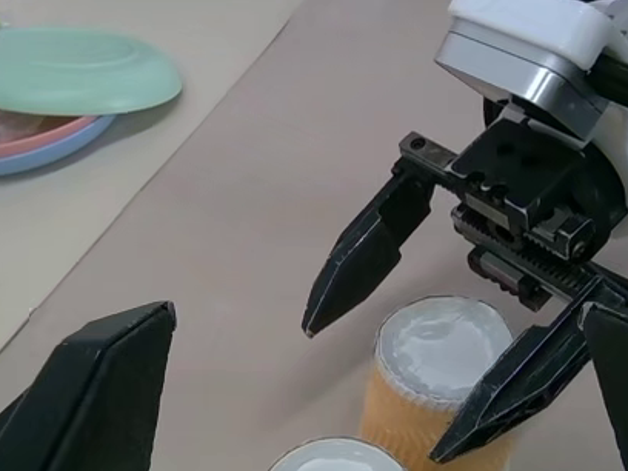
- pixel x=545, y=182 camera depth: 19.1 cm
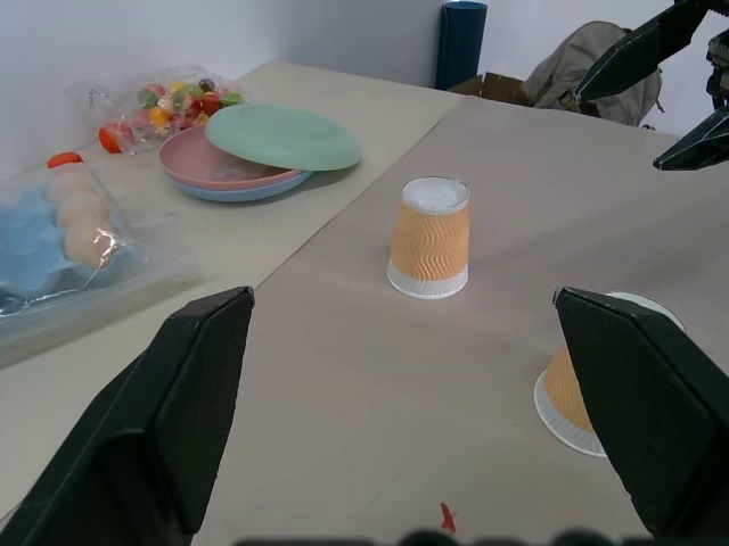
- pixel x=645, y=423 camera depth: 7.2 cm
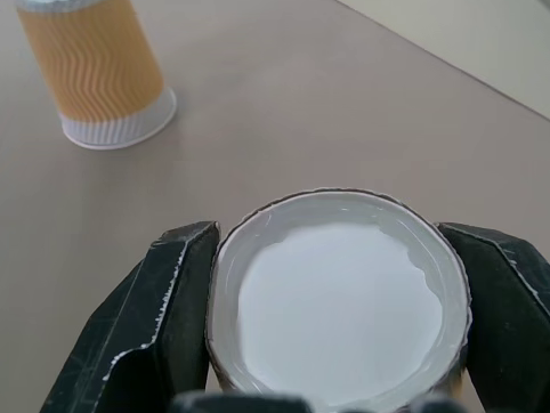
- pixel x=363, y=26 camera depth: 35.9 cm
